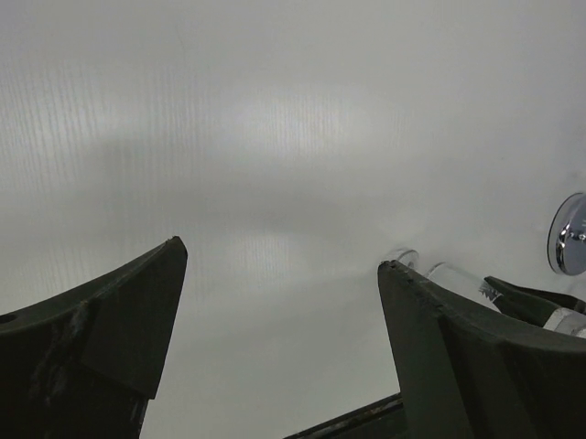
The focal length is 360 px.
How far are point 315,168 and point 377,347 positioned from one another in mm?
250

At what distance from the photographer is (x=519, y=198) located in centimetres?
54.1

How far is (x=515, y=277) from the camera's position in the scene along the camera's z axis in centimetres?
57.5

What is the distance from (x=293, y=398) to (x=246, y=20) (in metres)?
0.399

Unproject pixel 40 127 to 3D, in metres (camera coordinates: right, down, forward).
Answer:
(-0.189, -0.072, 0.264)

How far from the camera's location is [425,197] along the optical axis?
451 mm

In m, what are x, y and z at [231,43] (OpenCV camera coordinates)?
(-0.056, -0.159, 0.313)

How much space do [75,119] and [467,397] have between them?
0.307 m

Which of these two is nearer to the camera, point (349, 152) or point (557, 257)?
point (349, 152)

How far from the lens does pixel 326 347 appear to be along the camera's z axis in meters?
0.424

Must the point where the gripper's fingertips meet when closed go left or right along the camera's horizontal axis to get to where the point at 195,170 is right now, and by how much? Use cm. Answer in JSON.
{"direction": "left", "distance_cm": 8.3}

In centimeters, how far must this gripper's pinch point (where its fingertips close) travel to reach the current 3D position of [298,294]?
24.9

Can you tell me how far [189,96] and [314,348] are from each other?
0.299 meters

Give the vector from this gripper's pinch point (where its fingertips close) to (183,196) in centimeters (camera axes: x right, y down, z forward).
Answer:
(-9.3, -4.3, 16.9)

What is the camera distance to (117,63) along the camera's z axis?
0.911 feet

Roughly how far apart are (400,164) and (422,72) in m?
0.108

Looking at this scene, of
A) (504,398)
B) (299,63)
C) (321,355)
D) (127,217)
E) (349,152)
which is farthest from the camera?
(321,355)

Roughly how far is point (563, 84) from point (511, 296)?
405mm

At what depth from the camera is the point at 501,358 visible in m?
0.063

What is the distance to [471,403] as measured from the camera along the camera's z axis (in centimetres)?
7.4

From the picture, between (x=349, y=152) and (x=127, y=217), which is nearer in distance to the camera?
(x=127, y=217)

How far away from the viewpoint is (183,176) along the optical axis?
31.5 cm

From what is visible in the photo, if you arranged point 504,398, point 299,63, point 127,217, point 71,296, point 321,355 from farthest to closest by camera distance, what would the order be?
point 321,355
point 299,63
point 127,217
point 71,296
point 504,398

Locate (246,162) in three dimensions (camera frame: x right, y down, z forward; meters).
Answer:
(-0.046, -0.058, 0.339)

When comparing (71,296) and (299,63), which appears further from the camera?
(299,63)

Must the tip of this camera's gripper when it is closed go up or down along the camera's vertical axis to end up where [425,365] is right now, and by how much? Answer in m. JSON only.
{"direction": "down", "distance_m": 0.021}

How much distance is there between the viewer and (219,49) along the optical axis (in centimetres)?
30.9
